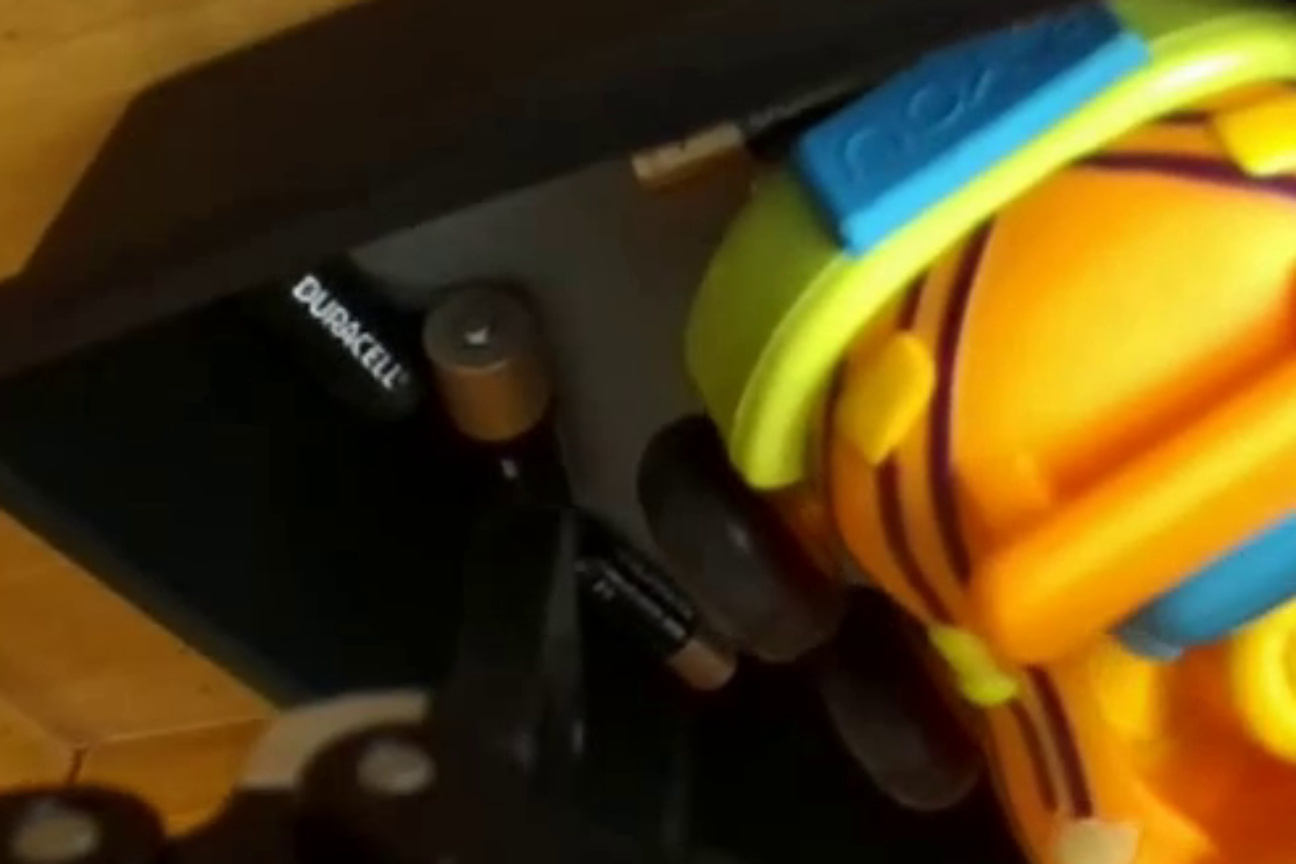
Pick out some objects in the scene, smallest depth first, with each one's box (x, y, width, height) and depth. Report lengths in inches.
1. Duracell battery: [630, 90, 216, 102], 8.4 in
2. Duracell battery: [250, 261, 174, 160], 9.6 in
3. Duracell battery: [421, 284, 314, 406], 9.7 in

